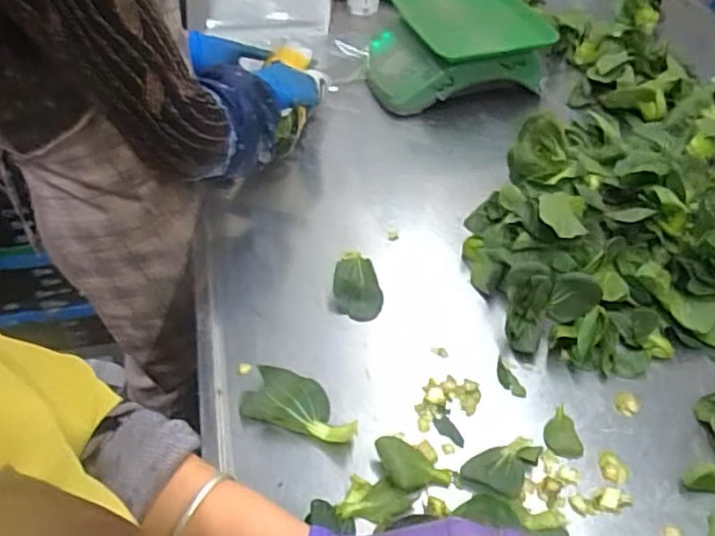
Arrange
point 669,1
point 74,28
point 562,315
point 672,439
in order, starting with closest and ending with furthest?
point 74,28 < point 672,439 < point 562,315 < point 669,1

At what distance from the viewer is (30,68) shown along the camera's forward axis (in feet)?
1.979

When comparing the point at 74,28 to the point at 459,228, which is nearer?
the point at 74,28

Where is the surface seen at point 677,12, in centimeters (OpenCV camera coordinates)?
(65.8, -52.3, 130.0)

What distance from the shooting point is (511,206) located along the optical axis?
0.797 meters

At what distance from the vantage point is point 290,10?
1.374m

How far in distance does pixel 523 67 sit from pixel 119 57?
71.1cm

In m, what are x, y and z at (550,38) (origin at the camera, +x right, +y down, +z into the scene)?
(0.311, -0.370, 1.019)

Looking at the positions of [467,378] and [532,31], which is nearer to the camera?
[467,378]

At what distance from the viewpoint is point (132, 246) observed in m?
0.786

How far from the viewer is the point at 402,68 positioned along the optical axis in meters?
1.069

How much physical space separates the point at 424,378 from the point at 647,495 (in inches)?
9.76

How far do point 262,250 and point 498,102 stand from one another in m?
0.541

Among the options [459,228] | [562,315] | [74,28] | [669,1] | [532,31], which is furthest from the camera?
[669,1]

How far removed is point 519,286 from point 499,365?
9.2cm

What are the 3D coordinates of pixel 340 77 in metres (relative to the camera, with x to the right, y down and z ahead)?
(-0.029, -0.331, 1.100)

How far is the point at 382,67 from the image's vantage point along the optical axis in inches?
43.72

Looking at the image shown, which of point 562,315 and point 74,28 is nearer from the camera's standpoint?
point 74,28

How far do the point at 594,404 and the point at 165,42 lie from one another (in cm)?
56.9

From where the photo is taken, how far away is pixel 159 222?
793mm

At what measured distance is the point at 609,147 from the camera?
0.873m

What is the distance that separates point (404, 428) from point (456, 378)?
0.088 metres

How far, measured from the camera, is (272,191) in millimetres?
987
